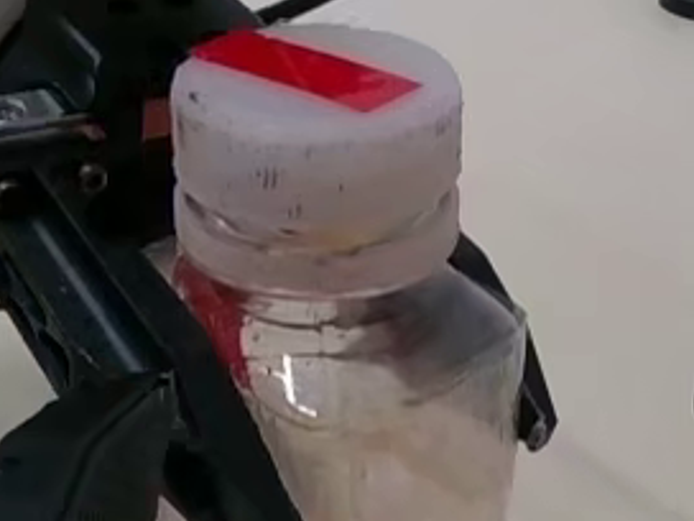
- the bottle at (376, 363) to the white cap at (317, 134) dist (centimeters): 3.2
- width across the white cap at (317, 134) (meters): 0.036
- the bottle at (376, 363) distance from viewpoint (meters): 0.132
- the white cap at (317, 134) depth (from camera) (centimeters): 11.8
